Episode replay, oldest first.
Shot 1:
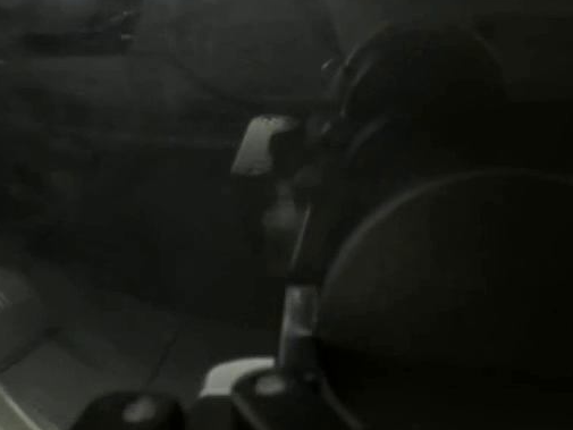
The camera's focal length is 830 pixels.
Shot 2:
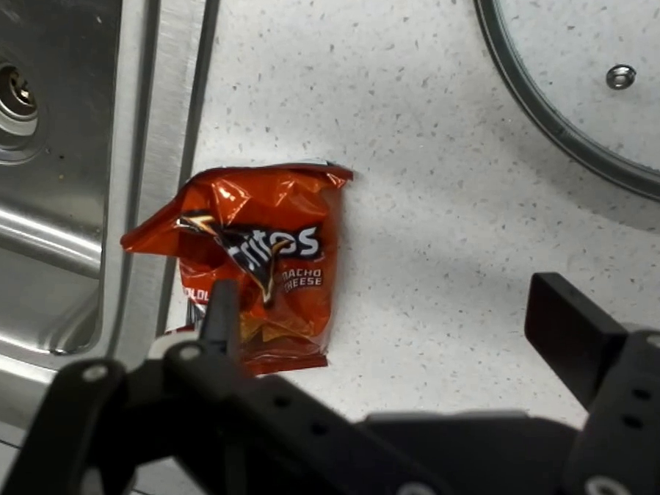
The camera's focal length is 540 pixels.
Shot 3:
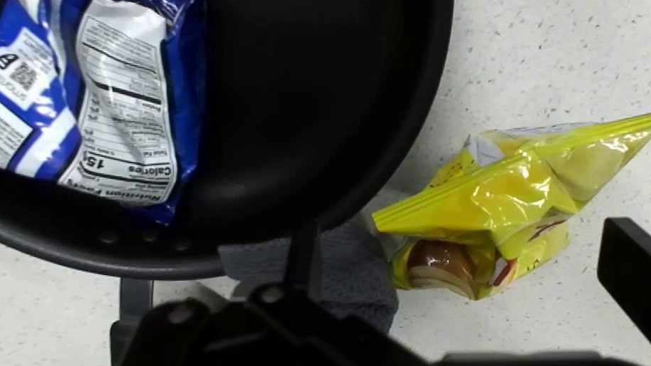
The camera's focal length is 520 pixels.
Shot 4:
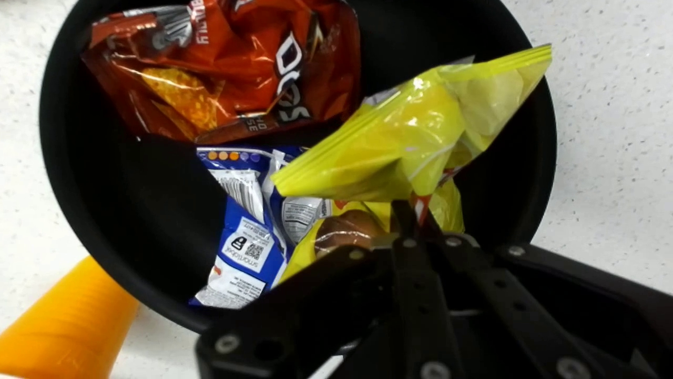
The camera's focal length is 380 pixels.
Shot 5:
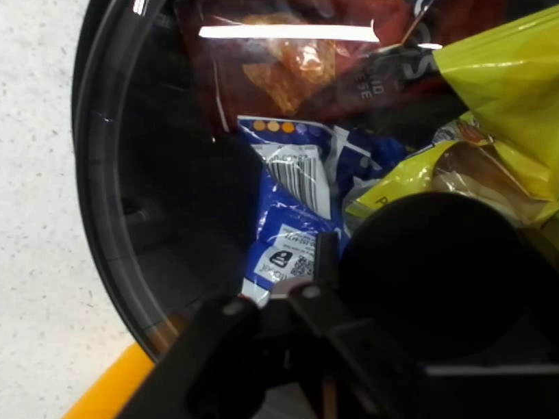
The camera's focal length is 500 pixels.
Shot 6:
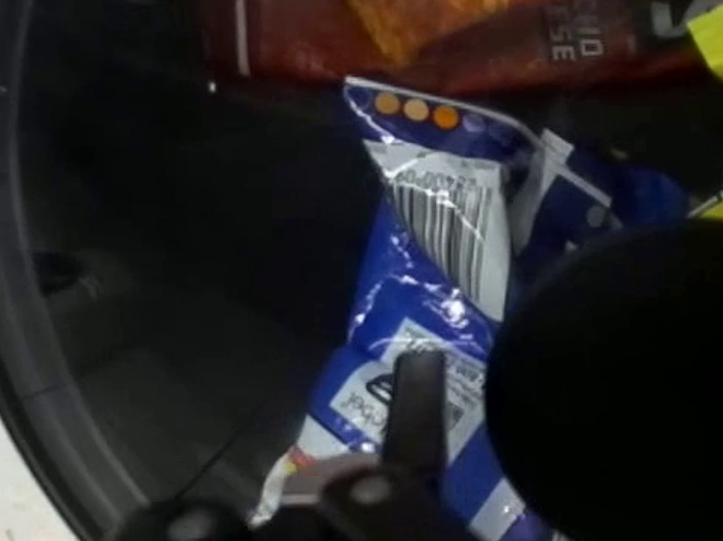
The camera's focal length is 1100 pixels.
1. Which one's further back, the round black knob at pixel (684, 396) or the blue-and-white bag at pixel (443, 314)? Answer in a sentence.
The blue-and-white bag is farther.
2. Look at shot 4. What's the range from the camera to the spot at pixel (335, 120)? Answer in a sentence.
It's about 246 mm away.
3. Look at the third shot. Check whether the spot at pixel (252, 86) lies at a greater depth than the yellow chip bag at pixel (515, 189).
Yes
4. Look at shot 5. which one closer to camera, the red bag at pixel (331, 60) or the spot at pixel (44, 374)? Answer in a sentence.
It looks like the red bag at pixel (331, 60) is nearer.
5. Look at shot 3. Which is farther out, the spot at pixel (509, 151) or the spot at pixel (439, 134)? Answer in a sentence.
I'd go with the spot at pixel (439, 134).
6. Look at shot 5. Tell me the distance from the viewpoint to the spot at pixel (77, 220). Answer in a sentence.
The spot at pixel (77, 220) sits about 309 mm away.
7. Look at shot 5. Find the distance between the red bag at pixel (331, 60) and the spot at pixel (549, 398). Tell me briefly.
Close to 178 mm.
